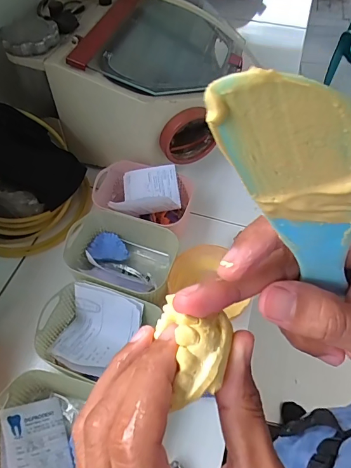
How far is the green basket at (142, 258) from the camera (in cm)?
61.5
